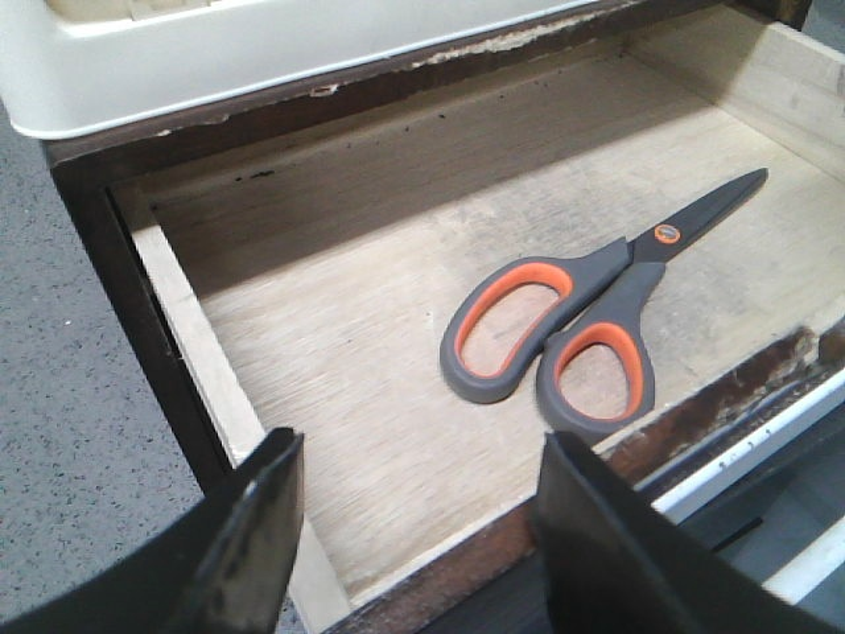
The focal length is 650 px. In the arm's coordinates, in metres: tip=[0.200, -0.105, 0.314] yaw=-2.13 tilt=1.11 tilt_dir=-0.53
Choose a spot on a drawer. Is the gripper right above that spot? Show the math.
Drawer: at (396, 396)
Where the gripper would land: (423, 535)
Offset right in the image ~ -0.011 m
Offset up in the image ~ 0.079 m
Image right, in the arm's axes = (cos(yaw), sin(yaw)) = (cos(-2.13), sin(-2.13)) = (-0.531, -0.848)
Image up, in the arm's axes = (-sin(yaw), cos(yaw)) = (0.848, -0.531)
Move = offset right * image right + offset up * image up = -0.011 * (-0.531, -0.848) + 0.079 * (0.848, -0.531) = (0.073, -0.033) m
Target = tip + move = (0.200, -0.105) + (0.073, -0.033) = (0.273, -0.138) m
Distance to move = sqrt(0.073**2 + (-0.033)**2) = 0.080 m
Lined up (within 0.02 m)? 0.080 >= 0.02, so no
